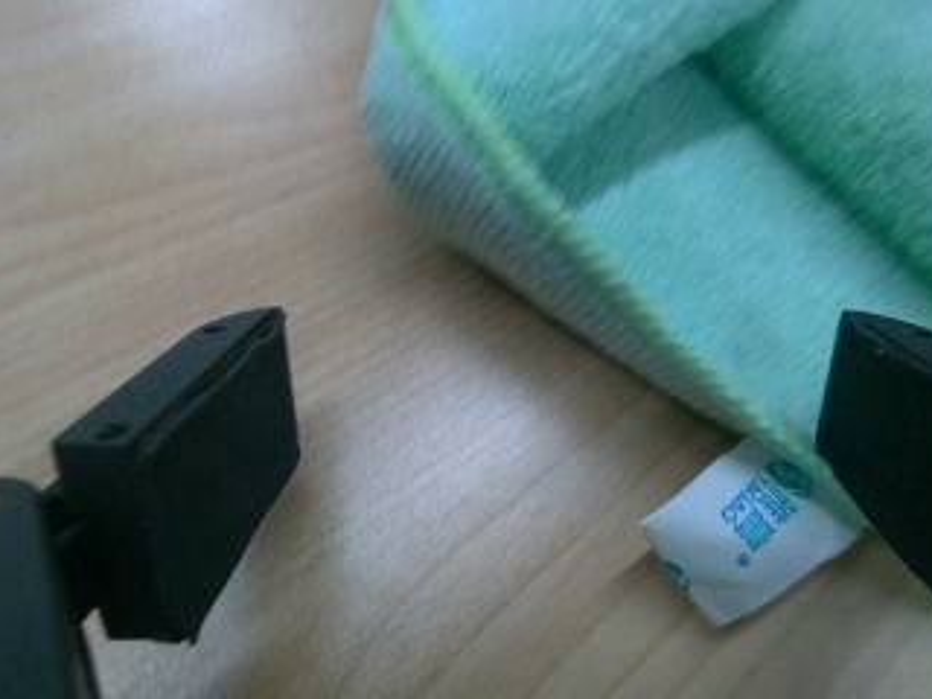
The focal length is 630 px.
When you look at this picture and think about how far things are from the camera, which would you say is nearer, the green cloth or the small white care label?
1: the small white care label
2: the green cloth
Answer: 1
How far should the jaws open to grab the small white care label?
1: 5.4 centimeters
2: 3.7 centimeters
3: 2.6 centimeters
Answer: 3
